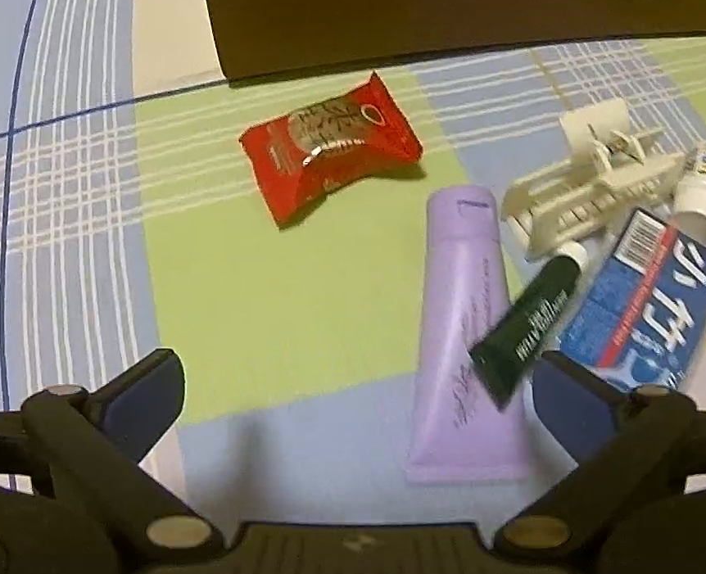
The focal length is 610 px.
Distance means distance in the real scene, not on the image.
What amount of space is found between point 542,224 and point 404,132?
72 mm

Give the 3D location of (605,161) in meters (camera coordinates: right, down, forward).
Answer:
(0.098, -0.047, 0.219)

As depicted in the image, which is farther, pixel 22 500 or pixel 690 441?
pixel 690 441

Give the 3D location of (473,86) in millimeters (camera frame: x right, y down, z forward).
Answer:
(62, -101, 294)

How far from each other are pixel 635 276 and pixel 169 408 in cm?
16.8

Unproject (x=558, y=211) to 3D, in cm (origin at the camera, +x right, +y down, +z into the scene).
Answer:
(8.0, -2.8, 22.7)

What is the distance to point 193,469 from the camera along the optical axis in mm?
211

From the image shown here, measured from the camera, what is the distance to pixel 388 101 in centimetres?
26.1

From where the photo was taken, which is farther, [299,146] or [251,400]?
[299,146]

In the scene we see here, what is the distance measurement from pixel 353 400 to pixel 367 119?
0.388 ft

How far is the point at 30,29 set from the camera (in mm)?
315

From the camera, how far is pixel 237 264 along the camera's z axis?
249 mm

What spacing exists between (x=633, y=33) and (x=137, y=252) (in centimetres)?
29.5

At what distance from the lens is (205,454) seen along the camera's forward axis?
21.3 cm

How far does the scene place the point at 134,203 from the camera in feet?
0.861

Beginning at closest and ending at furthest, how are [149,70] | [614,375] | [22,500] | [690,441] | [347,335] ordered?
[22,500] < [690,441] < [614,375] < [347,335] < [149,70]

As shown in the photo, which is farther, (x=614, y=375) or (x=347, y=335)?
(x=347, y=335)

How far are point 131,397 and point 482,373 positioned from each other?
0.119m

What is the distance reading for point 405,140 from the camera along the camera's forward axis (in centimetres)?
25.5

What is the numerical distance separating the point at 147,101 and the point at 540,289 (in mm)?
211

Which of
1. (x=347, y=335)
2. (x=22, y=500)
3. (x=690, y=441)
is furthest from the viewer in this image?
(x=347, y=335)

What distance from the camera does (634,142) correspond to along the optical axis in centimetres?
22.3

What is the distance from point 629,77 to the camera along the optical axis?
298mm
